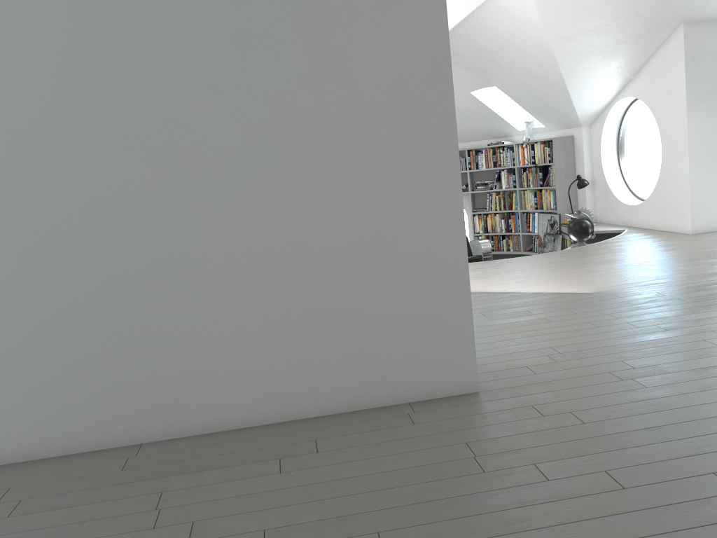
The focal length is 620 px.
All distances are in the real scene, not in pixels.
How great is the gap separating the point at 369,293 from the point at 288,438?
77 centimetres

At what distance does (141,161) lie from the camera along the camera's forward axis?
2.79 metres

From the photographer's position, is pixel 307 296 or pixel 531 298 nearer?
pixel 307 296

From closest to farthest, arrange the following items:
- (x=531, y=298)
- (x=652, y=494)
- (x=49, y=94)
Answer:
(x=652, y=494)
(x=49, y=94)
(x=531, y=298)

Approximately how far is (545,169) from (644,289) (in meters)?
5.59

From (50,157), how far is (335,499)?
1.90 m

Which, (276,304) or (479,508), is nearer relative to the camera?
(479,508)

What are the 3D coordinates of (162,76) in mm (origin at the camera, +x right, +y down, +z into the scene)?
(-875, -776, 2765)

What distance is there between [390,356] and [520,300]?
2.24m

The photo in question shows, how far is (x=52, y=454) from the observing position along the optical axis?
2886mm

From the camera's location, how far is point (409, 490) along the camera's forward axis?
2.25 m

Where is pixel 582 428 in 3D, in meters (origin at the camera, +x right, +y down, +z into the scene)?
(0.94, 0.75, 2.60)

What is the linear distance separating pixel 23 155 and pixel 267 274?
3.89 ft

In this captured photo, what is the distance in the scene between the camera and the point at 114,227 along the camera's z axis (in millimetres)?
2810

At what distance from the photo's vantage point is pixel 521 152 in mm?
10456

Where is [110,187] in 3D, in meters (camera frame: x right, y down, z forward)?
(-1.12, -0.28, 2.79)

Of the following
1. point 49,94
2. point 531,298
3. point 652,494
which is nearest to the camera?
point 652,494

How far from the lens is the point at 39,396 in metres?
2.85

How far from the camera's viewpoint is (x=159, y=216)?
2.83 meters

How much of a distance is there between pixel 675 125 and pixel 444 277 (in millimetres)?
5808

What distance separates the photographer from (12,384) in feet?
9.28

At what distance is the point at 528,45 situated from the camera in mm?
7452

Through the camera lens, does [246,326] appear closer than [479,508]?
No
